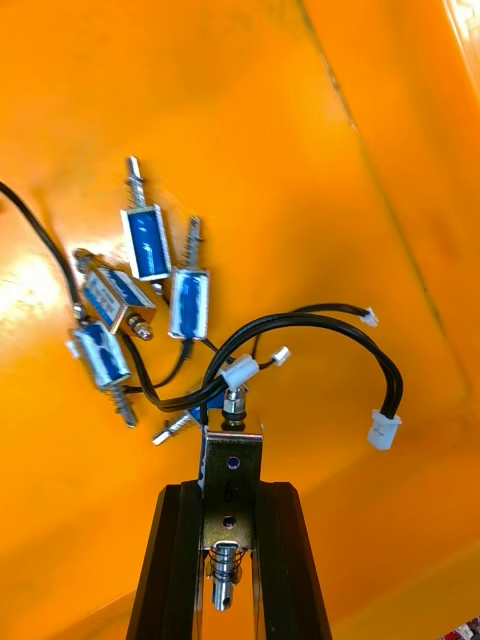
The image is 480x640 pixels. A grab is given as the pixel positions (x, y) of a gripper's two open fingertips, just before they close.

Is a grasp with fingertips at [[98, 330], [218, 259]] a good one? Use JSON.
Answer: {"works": true}

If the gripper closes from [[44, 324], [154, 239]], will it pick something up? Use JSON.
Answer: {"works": false, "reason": "slips"}

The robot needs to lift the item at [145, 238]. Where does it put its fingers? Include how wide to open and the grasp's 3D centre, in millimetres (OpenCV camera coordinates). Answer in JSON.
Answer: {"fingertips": [[55, 297], [239, 272]], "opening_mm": 81, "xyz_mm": [-36, -11, 172]}

